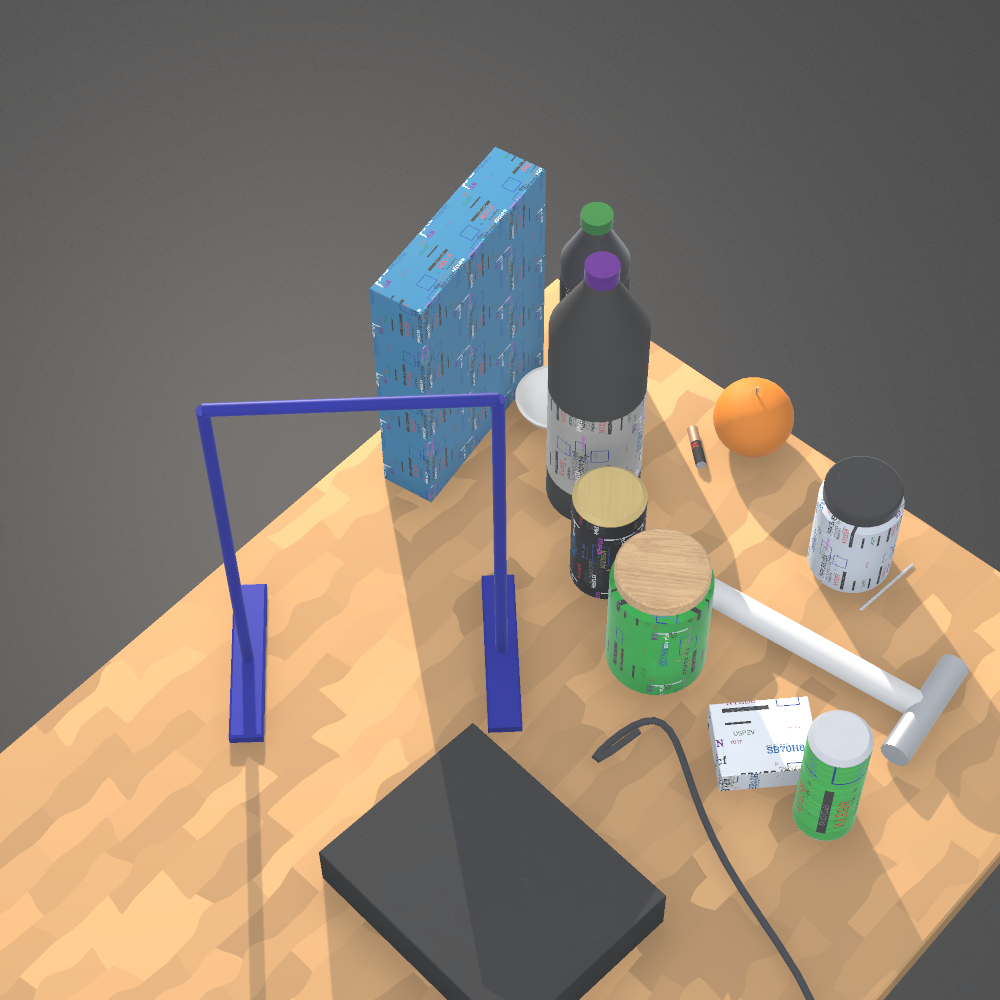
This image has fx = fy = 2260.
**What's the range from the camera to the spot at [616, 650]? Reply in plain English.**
Close to 1.96 m.

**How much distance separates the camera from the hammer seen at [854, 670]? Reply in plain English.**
1.98 m, roughly.

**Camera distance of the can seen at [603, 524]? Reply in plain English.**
About 1.95 m.

